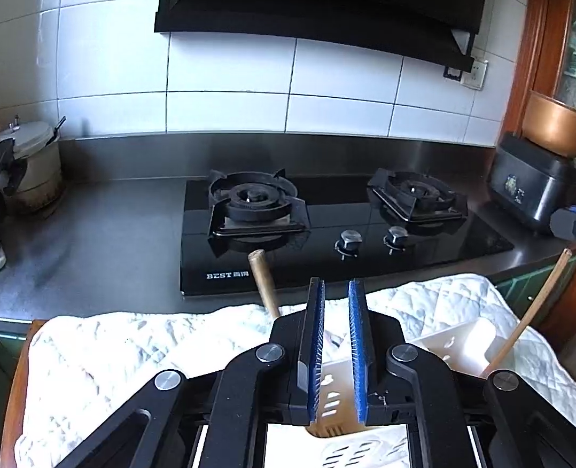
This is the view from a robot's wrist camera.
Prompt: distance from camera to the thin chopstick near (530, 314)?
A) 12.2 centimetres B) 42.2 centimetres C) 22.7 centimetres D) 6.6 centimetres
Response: C

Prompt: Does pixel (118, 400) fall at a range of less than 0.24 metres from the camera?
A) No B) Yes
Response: A

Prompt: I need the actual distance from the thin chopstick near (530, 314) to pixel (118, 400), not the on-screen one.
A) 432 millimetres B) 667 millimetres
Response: A

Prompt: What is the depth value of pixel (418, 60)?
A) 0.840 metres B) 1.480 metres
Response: A

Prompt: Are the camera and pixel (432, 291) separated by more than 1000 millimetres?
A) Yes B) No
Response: B

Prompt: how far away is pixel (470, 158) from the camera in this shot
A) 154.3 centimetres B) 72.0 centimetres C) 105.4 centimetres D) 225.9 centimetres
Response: C

